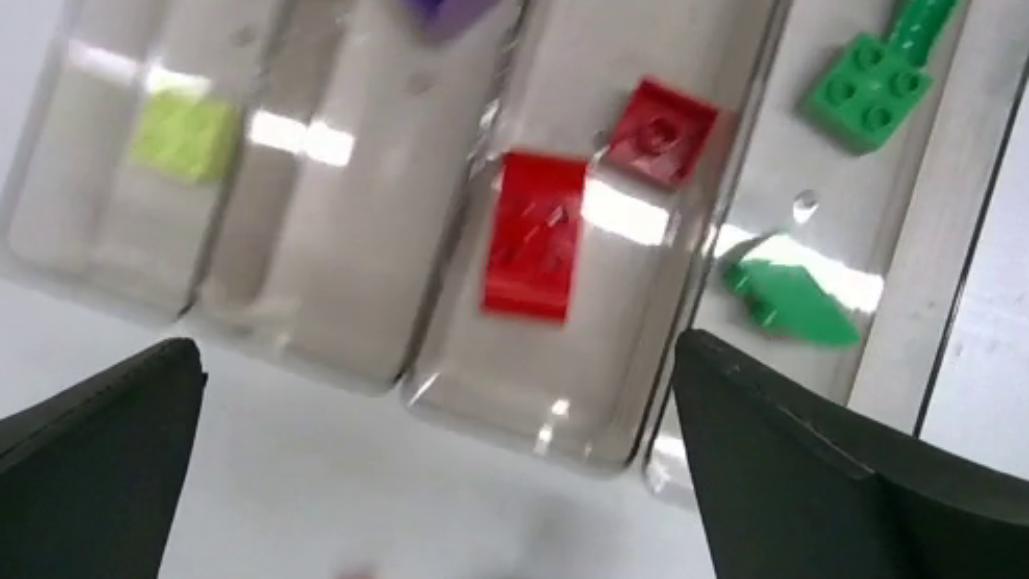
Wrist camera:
From the image, the width of the green brick seen at x=869, y=92 is estimated at 3.3 cm.
The green brick seen at x=869, y=92 lies at roughly 30.0 cm from the camera.
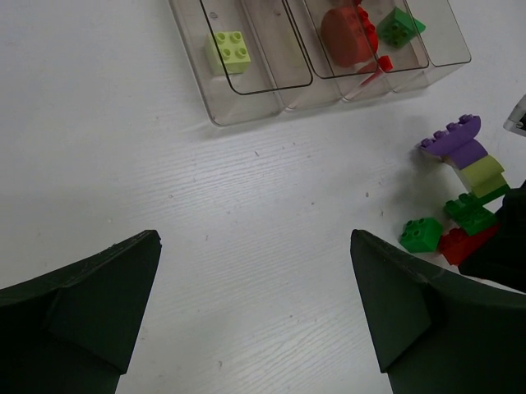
From the image, the width of the green lego seen at x=231, y=43 is estimated at 3.8 cm.
The green brick seen at x=395, y=30 lies at roughly 39.2 cm from the camera.
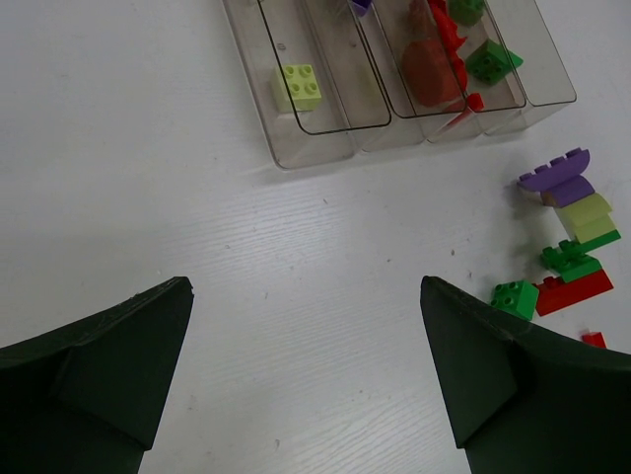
From the image, the width of the yellow-green lego seen at x=299, y=74 is estimated at 3.7 cm.
The green lego seen at x=489, y=63 lies at roughly 40.5 cm from the camera.
